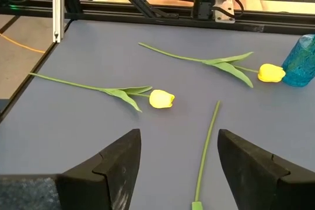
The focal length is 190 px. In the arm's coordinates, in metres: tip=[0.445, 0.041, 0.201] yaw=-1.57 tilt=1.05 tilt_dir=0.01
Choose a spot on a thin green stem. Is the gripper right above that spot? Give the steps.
Thin green stem: at (204, 152)
Going straight down, the gripper lands at: (173, 209)
Offset right in the image ~ 0.053 m
Offset up in the image ~ 0.079 m
Image right, in the arm's axes = (cos(yaw), sin(yaw)) = (cos(-1.57), sin(-1.57)) = (0.001, -1.000)
Image up, in the arm's axes = (-sin(yaw), cos(yaw)) = (1.000, 0.001)
Move = offset right * image right + offset up * image up = 0.053 * (0.001, -1.000) + 0.079 * (1.000, 0.001) = (0.079, -0.053) m
Target = tip + move = (0.445, 0.041) + (0.079, -0.053) = (0.524, -0.012) m
Length of the move = sqrt(0.079**2 + (-0.053)**2) = 0.095 m
Lined up (within 0.02 m)? 0.095 >= 0.02, so no
